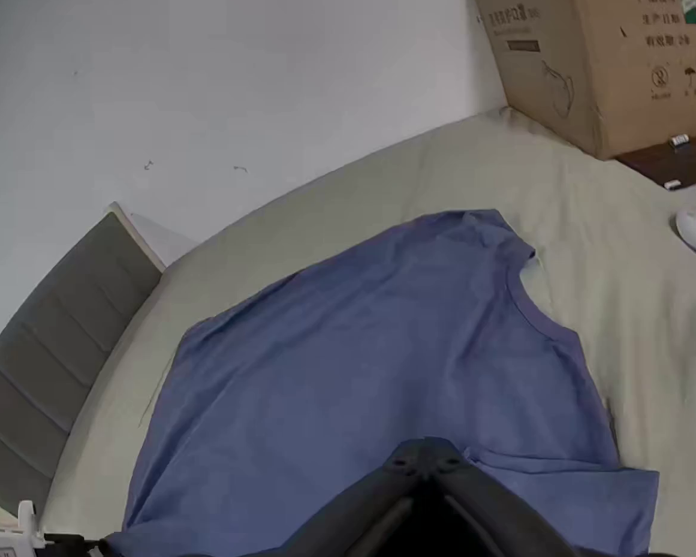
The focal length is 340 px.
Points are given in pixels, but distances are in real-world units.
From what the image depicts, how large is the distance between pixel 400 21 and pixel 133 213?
4.074ft

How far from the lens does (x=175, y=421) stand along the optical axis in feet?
1.48

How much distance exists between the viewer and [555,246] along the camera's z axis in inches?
14.33

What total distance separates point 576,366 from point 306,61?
108.9 cm

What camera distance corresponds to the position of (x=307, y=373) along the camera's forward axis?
1.332 feet

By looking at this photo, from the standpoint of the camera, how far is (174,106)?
40.77 inches

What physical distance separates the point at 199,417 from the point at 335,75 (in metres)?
0.99

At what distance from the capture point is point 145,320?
1.00m

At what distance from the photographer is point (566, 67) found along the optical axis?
18.12 inches

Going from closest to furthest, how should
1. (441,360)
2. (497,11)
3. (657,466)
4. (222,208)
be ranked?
(657,466) → (441,360) → (497,11) → (222,208)

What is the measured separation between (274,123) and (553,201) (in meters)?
0.94

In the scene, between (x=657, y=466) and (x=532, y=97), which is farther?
(x=532, y=97)

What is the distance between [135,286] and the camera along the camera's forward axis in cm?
122.7

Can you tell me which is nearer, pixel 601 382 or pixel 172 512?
pixel 601 382

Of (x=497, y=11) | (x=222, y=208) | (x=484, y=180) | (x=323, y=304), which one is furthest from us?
(x=222, y=208)

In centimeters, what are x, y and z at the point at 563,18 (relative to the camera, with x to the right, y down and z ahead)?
(32.8, -45.7, 38.5)

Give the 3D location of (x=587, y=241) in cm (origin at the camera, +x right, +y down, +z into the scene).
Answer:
(28.8, -5.0, 34.2)

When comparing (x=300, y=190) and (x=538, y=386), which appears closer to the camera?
(x=538, y=386)

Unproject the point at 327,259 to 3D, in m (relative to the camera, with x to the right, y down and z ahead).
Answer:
(-0.034, -0.032, 0.569)

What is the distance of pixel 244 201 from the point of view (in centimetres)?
124.6

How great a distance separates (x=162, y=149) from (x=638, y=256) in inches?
55.45

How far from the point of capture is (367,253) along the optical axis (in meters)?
0.51

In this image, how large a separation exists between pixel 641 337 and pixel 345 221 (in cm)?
59.0
